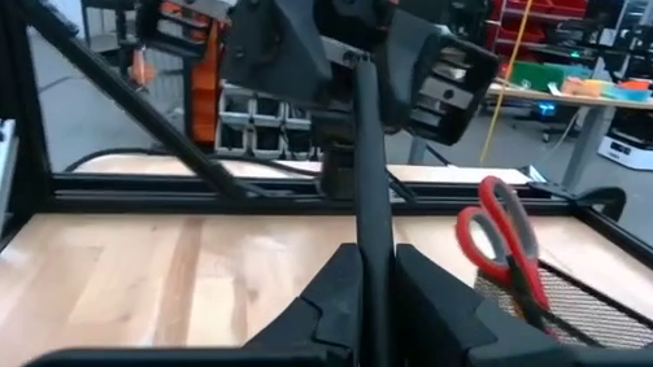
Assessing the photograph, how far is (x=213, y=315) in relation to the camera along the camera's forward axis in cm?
35.7

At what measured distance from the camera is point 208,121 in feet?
7.449

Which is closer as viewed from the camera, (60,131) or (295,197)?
(295,197)

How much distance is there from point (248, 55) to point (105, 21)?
452.8 centimetres

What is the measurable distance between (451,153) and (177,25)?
321.0 cm

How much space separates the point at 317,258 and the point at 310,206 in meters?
0.098

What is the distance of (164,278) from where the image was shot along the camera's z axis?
39.4 centimetres

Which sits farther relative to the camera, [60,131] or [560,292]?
[60,131]

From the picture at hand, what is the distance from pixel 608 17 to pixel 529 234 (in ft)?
14.304

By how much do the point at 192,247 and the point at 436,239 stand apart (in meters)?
0.287

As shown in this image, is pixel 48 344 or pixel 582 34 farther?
pixel 582 34

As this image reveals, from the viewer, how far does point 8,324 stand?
323 mm

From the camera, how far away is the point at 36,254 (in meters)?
0.404

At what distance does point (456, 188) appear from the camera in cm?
61.8

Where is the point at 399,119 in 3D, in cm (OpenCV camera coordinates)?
(2.6, -2.3, 15.2)

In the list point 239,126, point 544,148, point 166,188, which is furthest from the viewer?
point 544,148

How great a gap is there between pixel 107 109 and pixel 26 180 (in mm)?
3207

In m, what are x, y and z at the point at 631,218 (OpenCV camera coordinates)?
(1.902, 0.218, 2.556)

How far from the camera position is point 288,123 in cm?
206.7

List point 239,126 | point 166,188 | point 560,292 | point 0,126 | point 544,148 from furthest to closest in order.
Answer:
1. point 544,148
2. point 239,126
3. point 166,188
4. point 0,126
5. point 560,292

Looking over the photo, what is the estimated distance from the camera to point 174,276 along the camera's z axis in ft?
1.306

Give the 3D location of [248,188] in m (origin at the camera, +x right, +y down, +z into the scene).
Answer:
(-0.095, 0.006, 0.517)

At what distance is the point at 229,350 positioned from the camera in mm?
35
